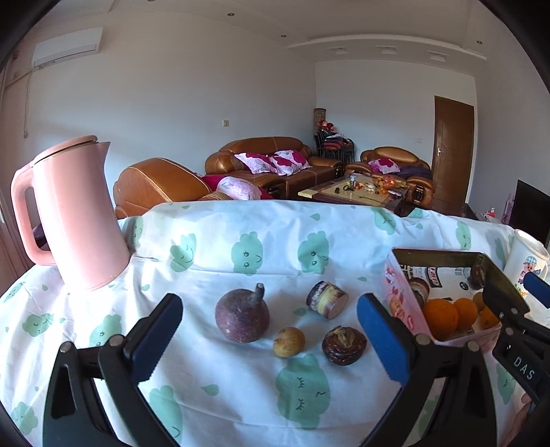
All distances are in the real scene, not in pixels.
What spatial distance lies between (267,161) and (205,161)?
0.799 meters

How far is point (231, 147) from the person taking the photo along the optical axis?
2.538m

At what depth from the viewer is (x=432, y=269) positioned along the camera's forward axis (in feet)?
0.773

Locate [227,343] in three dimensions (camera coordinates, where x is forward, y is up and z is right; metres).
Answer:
(0.174, -0.100, -0.039)

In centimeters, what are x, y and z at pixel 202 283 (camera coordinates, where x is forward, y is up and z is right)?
(25.5, -6.1, -8.5)

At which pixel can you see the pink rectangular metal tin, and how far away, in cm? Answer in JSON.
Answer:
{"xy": [400, 292], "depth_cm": 17.9}

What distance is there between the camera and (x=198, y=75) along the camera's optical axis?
1.942 m

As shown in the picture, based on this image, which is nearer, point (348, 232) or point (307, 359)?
point (307, 359)

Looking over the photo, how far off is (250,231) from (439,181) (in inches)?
176.00

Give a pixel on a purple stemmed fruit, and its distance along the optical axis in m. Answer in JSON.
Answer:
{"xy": [242, 315], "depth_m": 0.163}

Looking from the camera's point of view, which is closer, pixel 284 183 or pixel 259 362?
pixel 259 362

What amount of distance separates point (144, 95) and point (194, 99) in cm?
65.9

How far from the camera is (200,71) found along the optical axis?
192.9cm

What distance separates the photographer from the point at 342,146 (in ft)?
11.719

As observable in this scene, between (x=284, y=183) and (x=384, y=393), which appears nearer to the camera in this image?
(x=384, y=393)

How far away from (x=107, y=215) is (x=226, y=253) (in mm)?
196

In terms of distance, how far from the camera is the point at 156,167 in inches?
43.02

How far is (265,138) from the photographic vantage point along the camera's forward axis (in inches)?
114.90

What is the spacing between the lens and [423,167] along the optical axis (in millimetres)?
2697
